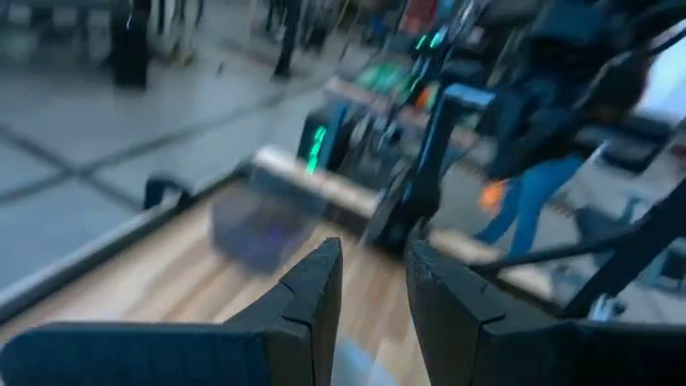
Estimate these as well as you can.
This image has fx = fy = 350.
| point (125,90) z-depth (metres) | 2.92 |
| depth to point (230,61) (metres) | 4.35 |
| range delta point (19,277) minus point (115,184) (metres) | -0.58 |
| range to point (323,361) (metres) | 0.07 |
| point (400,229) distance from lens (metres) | 0.69 |
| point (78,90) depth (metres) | 2.68 |
